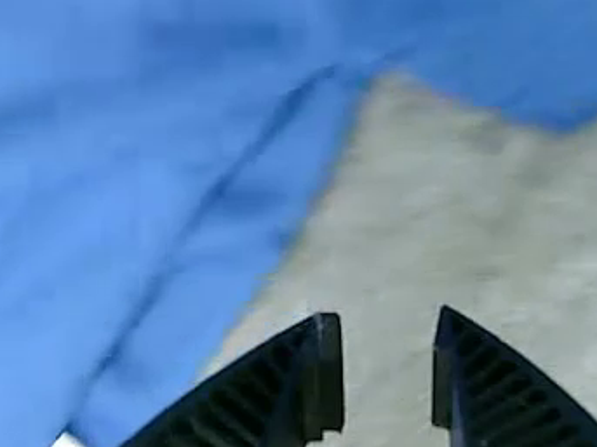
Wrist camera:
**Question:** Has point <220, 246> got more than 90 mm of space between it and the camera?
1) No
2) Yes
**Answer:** 2

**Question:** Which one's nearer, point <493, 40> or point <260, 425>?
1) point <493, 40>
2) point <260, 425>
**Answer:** 2

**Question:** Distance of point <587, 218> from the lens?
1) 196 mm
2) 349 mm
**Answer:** 1

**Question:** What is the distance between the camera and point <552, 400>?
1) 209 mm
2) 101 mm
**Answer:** 2

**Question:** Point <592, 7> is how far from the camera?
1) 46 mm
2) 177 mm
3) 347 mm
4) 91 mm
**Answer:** 2

